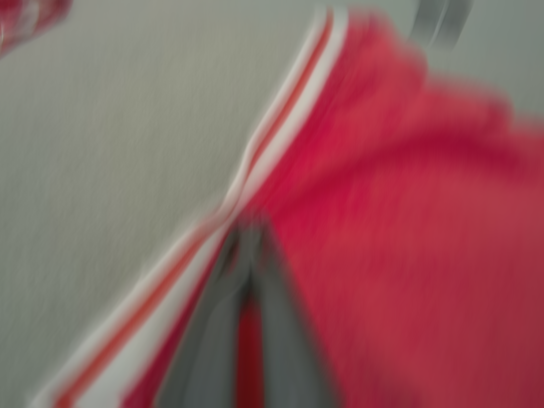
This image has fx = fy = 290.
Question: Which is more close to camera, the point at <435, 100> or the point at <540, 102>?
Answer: point at <435, 100>

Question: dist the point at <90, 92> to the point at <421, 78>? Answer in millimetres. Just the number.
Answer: 217

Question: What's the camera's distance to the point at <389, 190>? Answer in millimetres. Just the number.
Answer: 109

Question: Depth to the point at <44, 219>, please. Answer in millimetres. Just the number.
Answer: 140

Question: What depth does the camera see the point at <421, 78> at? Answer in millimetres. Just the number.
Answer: 124

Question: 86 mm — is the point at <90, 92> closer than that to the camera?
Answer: Nope

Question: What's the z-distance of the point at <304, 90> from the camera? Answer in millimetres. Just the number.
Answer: 115

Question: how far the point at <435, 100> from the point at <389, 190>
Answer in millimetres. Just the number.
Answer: 41

